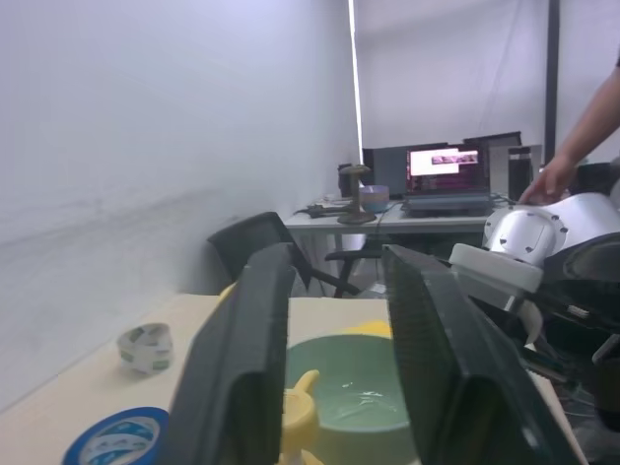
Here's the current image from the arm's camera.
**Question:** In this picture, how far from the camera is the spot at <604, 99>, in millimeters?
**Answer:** The camera is 850 mm from the spot at <604, 99>.

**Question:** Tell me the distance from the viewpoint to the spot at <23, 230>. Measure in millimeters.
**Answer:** The spot at <23, 230> sits about 683 mm away.

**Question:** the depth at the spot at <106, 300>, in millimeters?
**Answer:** The spot at <106, 300> sits about 825 mm away.

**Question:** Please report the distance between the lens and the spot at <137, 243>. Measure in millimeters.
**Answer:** Somewhere near 914 mm.

